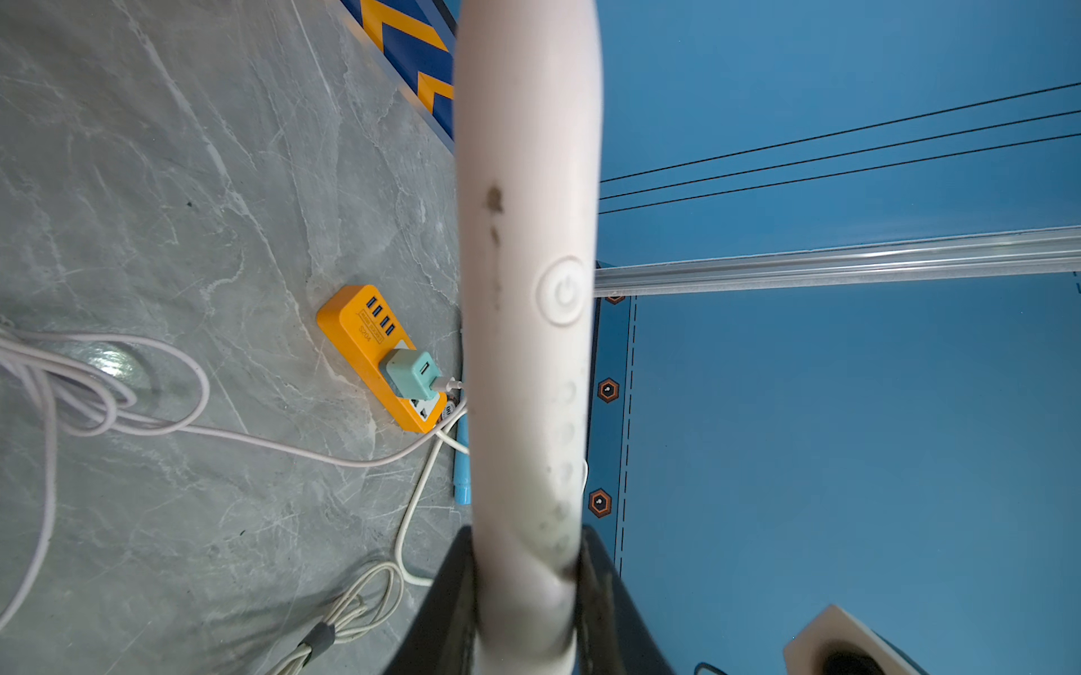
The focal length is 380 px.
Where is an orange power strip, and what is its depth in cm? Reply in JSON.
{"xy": [358, 322], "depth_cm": 33.0}
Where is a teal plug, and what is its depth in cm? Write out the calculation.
Location: (411, 369)
Opposite edges: (383, 369), (435, 378)
Apparent span = √((435 − 383)² + (378 − 369)²) = 53 px
Physical span ≈ 4.7 cm
Distance from the camera = focal length × physical span ÷ apparent span = 380 × 4.7 ÷ 53 = 33.7 cm
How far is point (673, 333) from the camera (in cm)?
73.8
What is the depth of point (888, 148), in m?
0.44
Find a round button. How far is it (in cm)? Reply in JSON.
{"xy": [564, 282], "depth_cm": 6.0}
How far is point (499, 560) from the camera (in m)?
0.07
